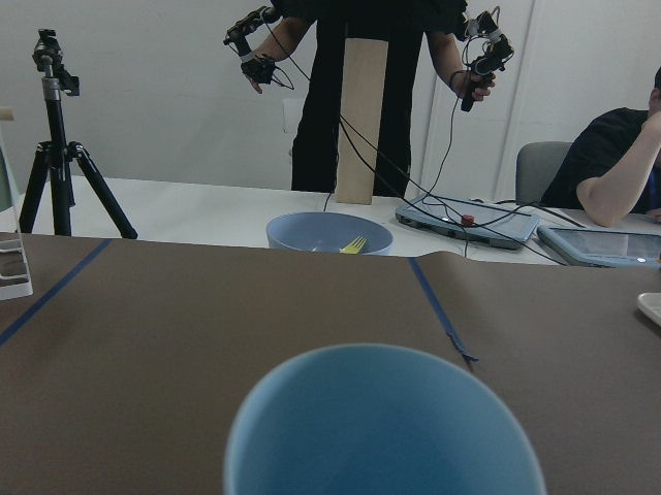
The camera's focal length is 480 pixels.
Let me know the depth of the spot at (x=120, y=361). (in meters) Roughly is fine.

0.39 metres

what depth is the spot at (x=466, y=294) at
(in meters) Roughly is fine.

0.56 metres

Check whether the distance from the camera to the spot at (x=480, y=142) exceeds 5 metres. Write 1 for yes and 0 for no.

0

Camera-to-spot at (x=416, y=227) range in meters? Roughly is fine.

1.08 metres

